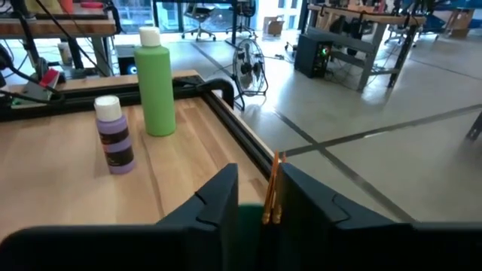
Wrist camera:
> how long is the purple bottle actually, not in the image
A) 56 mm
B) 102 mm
B
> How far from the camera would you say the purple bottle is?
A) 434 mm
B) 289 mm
B
